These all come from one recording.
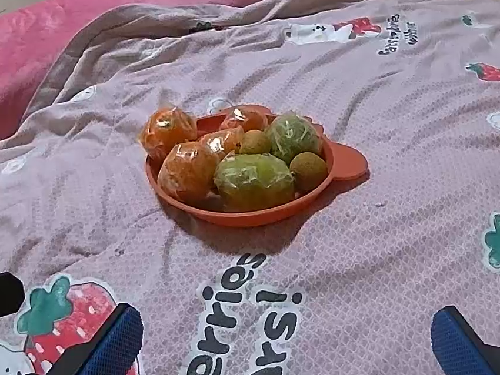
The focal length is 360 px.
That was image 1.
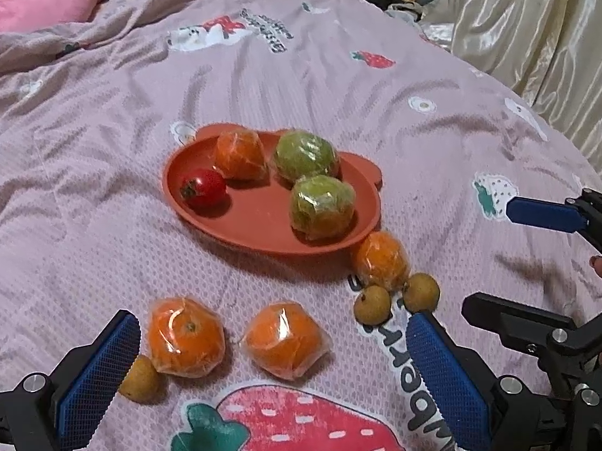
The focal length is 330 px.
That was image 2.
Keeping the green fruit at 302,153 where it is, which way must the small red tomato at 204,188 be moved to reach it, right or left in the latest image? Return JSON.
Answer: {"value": "right"}
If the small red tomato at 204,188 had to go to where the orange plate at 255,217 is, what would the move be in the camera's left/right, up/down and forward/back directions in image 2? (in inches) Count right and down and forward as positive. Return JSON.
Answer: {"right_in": 1.3, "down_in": 0.8, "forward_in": 0.6}
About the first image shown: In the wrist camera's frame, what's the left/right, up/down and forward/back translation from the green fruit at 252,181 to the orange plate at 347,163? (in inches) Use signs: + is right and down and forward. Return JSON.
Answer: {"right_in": 2.5, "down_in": -0.6, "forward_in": 1.1}
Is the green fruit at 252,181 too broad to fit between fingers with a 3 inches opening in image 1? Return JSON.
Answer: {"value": false}
